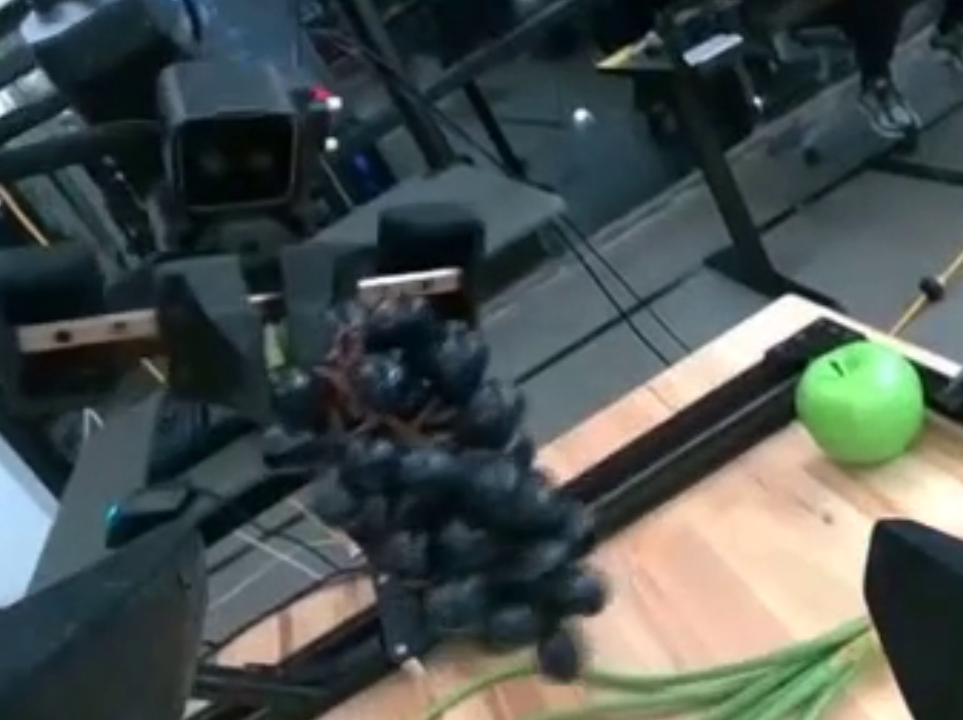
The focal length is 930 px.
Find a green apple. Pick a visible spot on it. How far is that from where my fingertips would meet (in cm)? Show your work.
Where the fingertips would meet: at (552, 556), depth ~ 10.9 cm
Green apple: at (861, 410), depth ~ 61.1 cm
Ahead = object depth - fingertip depth = 61.1 - 10.9 = 50.2 cm
Right of the fingertips ~ 25.4 cm
Down from the fingertips ~ -1.1 cm
Total distance = sqrt(ahead**2 + right**2 + down**2) = sqrt(50.2**2 + 25.4**2 + (-1.1)**2) = 56.3 cm
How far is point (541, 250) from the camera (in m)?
1.058
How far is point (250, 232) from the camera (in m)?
0.356
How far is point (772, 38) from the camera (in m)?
2.255
